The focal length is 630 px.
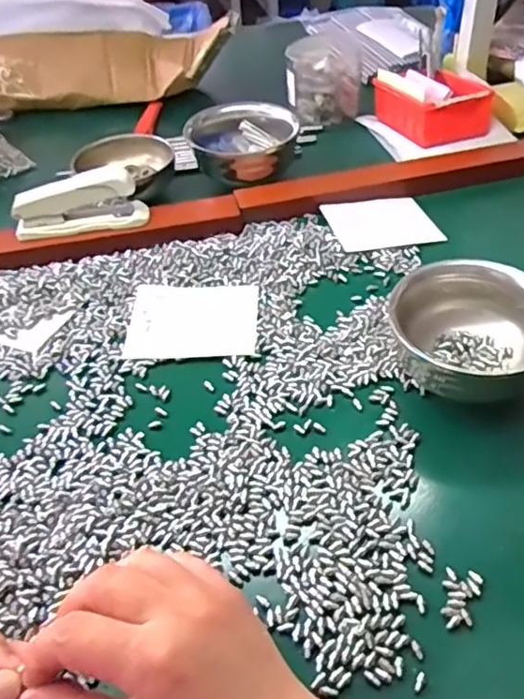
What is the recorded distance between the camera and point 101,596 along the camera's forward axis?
27.3 cm

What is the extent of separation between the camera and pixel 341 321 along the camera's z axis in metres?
0.54

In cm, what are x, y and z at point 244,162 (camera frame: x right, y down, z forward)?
(-1.8, -20.1, 67.6)

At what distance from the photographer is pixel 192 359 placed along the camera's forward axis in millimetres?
523

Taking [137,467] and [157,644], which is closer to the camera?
[157,644]

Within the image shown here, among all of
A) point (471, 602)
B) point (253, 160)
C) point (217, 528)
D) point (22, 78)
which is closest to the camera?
point (471, 602)

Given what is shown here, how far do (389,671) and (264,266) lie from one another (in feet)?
1.22

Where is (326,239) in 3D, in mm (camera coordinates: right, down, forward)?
(66, -111, 627)

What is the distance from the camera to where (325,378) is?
1.625 ft

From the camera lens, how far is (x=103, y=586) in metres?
0.28

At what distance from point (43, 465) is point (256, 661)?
24.5 cm

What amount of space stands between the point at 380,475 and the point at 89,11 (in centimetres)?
80.9

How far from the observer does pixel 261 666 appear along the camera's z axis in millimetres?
270

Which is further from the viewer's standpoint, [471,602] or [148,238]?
[148,238]

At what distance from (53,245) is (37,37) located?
0.41 metres

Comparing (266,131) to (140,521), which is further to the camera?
(266,131)

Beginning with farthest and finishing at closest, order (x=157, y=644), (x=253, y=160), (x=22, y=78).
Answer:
(x=22, y=78)
(x=253, y=160)
(x=157, y=644)

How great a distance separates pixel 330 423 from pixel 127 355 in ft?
0.60

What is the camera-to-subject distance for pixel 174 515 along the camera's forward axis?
1.362ft

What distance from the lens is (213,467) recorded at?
442mm

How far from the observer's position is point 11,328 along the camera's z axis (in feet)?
1.85

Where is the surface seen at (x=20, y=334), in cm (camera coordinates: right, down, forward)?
(-20.8, -1.3, 56.3)

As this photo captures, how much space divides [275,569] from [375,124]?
618 mm
